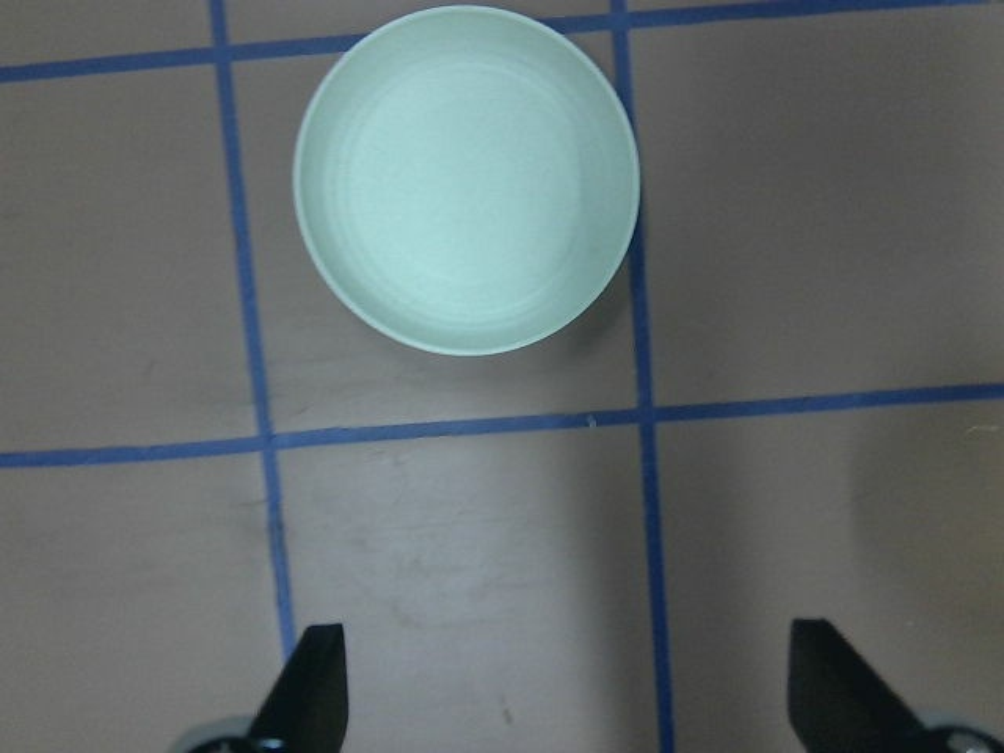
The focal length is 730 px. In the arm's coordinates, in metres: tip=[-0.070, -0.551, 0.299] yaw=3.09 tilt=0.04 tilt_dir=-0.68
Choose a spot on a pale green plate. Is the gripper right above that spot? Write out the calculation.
Pale green plate: pixel (465, 171)
Spot straight below the gripper: (543, 431)
Offset right in the image ≈ -0.046 m
Offset up in the image ≈ 0.162 m
Image right, in the arm's axes = (cos(yaw), sin(yaw)) = (cos(3.09), sin(3.09)) = (-0.999, 0.052)
Image up, in the arm's axes = (-sin(yaw), cos(yaw)) = (-0.052, -0.999)
Move = offset right · image right + offset up · image up = -0.046 · (-0.999, 0.052) + 0.162 · (-0.052, -0.999) = (0.038, -0.164) m
New position = tip + move = (-0.070, -0.551) + (0.038, -0.164) = (-0.032, -0.715) m
Length of the move = √(0.038² + (-0.164)²) = 0.168 m
Lined up (within 0.02 m)? 0.168 ≥ 0.02, so no
